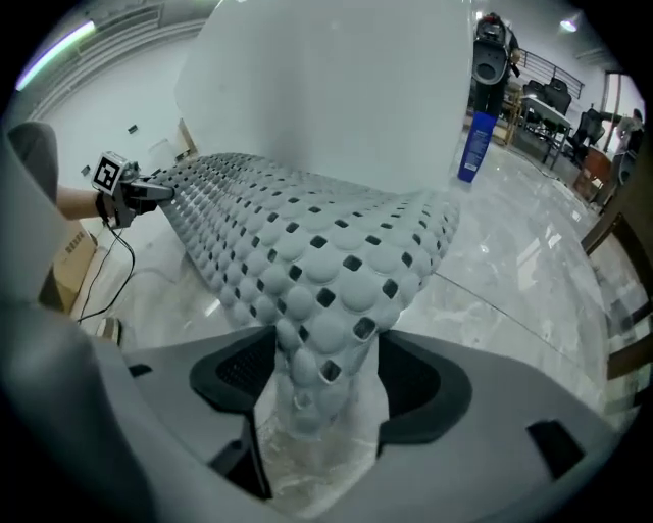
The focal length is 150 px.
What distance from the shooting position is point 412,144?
0.20m

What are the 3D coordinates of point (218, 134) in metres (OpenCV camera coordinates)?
(-0.467, -0.527, 0.484)

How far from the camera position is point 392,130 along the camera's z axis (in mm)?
201

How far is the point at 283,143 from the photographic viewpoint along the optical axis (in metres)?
0.35

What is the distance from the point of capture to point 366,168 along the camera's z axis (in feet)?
0.91

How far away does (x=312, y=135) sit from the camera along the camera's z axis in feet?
0.95

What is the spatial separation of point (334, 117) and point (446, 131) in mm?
198

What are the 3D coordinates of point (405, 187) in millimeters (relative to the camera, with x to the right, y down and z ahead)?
(150, -129, 260)

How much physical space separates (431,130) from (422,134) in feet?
0.05

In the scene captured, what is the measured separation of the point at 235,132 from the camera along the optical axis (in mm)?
421

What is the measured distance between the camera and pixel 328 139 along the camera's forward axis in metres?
0.28

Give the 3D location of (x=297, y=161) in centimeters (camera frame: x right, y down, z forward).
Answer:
(-7.7, -24.9, 37.0)

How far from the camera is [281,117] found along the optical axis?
29.2cm

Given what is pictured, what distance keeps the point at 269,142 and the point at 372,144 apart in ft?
1.01

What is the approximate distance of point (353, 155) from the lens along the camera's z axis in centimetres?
27.5
